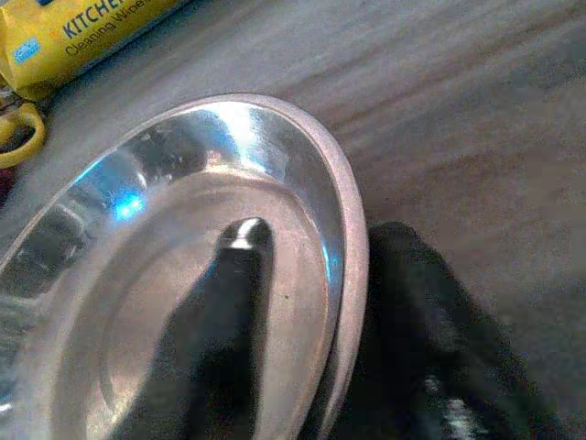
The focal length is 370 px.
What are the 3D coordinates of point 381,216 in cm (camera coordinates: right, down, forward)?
(2.2, 0.0, 9.5)

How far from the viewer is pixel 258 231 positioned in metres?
0.110

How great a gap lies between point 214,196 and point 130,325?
0.220 ft

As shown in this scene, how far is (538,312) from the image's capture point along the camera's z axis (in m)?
0.071

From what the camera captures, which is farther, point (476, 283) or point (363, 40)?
point (363, 40)

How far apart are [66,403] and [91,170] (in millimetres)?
101

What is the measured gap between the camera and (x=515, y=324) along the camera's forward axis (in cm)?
7.1

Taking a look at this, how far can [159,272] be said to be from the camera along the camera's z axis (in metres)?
0.170

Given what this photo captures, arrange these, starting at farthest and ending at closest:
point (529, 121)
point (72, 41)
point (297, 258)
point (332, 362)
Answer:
point (72, 41), point (297, 258), point (529, 121), point (332, 362)

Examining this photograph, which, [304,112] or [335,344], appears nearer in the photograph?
[335,344]

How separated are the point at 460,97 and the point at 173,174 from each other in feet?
0.430

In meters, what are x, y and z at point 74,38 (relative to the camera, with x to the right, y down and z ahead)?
(-0.160, -0.130, 0.270)

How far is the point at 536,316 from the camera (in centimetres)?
7.1

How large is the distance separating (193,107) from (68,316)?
0.112m

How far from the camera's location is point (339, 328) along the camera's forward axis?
0.220ft

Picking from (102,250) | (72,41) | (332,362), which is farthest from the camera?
(72,41)

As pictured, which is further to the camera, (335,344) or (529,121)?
(529,121)

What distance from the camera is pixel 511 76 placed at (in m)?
0.105

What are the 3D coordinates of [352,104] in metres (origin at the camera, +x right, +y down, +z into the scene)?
(0.020, -0.038, 0.127)

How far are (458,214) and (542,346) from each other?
0.102 feet

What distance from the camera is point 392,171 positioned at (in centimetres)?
10.4

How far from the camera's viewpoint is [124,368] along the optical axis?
5.85 inches

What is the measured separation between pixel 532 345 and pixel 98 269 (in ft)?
0.587
